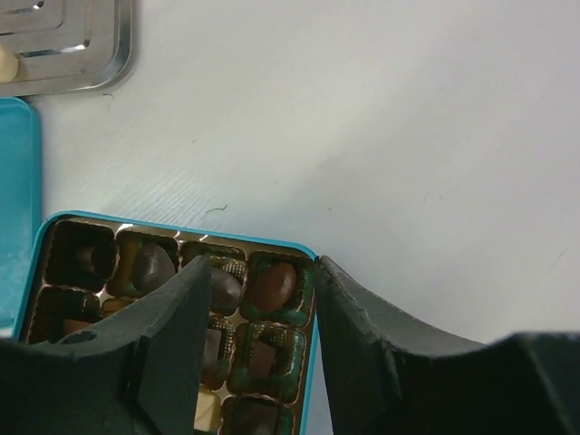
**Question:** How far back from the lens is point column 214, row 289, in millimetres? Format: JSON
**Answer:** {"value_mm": 238}

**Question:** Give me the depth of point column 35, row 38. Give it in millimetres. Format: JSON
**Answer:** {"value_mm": 325}

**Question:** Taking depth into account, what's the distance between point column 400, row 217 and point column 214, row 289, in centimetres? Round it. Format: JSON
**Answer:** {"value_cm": 14}

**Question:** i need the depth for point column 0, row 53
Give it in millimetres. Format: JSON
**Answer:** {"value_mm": 308}

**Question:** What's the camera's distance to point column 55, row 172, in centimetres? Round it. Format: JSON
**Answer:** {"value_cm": 30}

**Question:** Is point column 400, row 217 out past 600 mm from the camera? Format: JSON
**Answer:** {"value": false}

